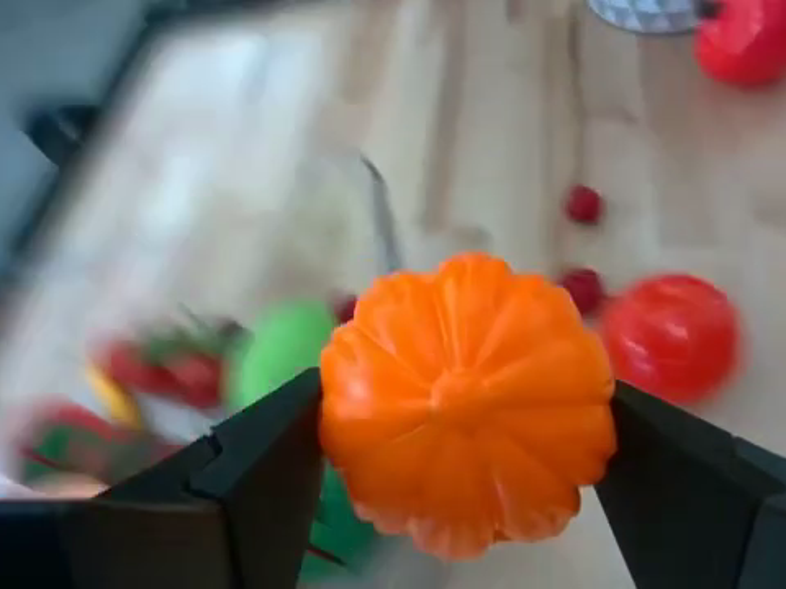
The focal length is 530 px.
From this vantage point, how far off is the small orange pumpkin, in millimetres? A rough figure will do. Number only.
=> 77
Quick check: width of the small orange pumpkin, in millimetres? A rough figure will do. Number only.
=> 49
